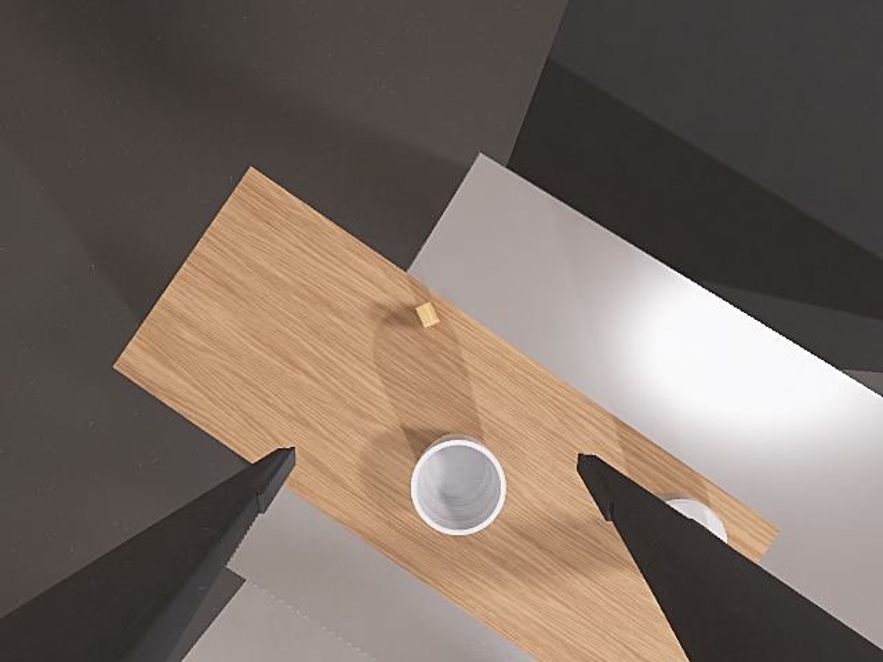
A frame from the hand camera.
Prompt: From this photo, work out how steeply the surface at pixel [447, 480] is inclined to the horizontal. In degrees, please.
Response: 0

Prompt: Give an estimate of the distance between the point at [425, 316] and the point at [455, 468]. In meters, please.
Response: 0.167

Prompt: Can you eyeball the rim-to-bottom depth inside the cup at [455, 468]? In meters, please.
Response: 0.058

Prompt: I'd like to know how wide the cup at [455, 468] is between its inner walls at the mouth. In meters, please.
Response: 0.076

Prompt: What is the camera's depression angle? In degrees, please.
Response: 90

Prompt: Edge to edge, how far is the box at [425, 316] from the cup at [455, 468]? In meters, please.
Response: 0.105

